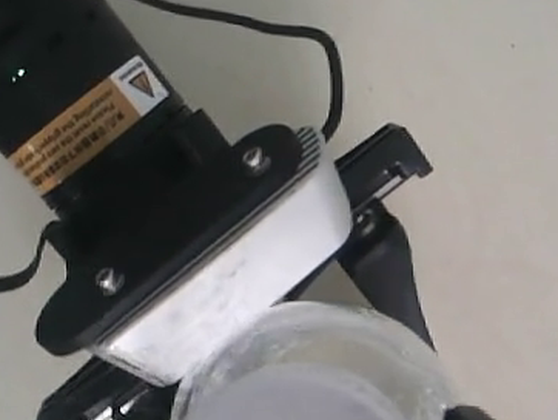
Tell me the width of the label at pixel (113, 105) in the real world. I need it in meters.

0.015

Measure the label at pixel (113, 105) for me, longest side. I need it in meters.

0.052

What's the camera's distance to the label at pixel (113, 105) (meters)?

0.234

